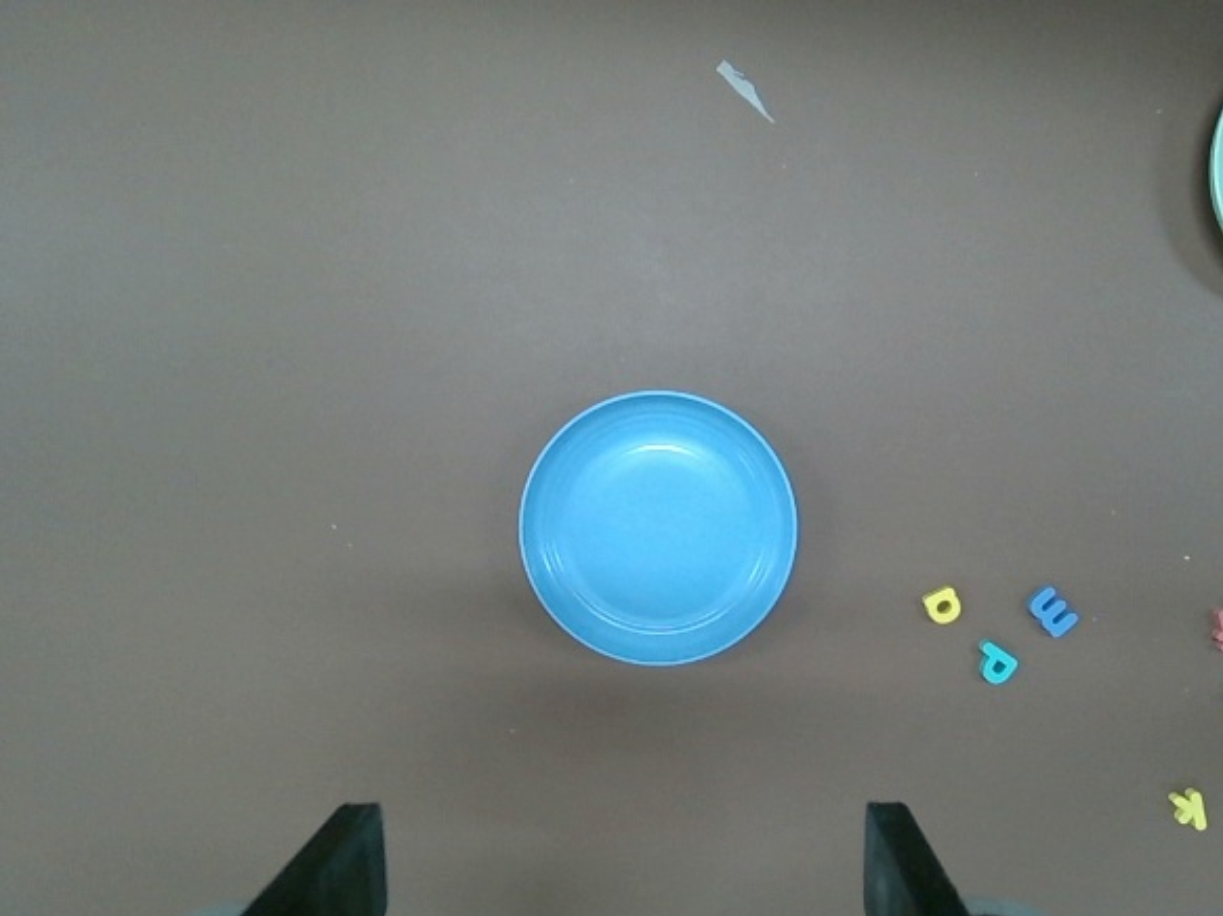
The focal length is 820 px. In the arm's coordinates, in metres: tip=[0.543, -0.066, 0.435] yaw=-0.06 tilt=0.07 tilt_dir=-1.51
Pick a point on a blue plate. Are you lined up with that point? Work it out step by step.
Blue plate: pixel (658, 528)
Going straight down, the gripper lands at: (660, 504)
Gap right in the image ≈ -0.002 m
Gap up in the image ≈ -0.018 m
Image right, in the arm's axes = (cos(yaw), sin(yaw)) = (cos(-0.06), sin(-0.06)) = (0.998, -0.060)
Image up, in the arm's axes = (-sin(yaw), cos(yaw)) = (0.060, 0.998)
Move = gap right × image right + gap up × image up = -0.002 × (0.998, -0.060) + (-0.018) × (0.060, 0.998) = (-0.003, -0.018) m
Goal = tip + move = (0.543, -0.066) + (-0.003, -0.018) = (0.540, -0.084) m
Distance to move = √((-0.003)² + (-0.018)²) = 0.018 m
Lined up (within 0.02 m)? 0.018 < 0.02, so yes
